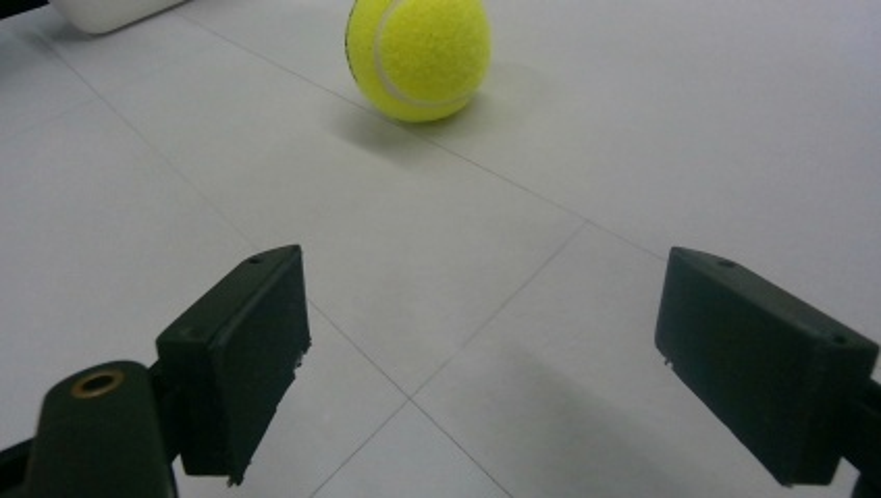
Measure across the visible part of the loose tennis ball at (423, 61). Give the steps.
Real size ≈ 6.1 cm
Edge pixels: (348, 61), (489, 61)
Apparent size = 489 - 348 = 141 px
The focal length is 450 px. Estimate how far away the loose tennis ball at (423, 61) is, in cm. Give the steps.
Distance = focal length · real size / apparent size = 450 · 6.1 / 141 = 19.5 cm
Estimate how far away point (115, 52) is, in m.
0.330
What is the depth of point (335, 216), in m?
0.190
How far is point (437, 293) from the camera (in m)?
0.158
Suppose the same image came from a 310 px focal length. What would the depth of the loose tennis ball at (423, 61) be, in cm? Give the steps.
Distance = focal length · real size / apparent size = 310 · 6.1 / 141 = 13.4 cm
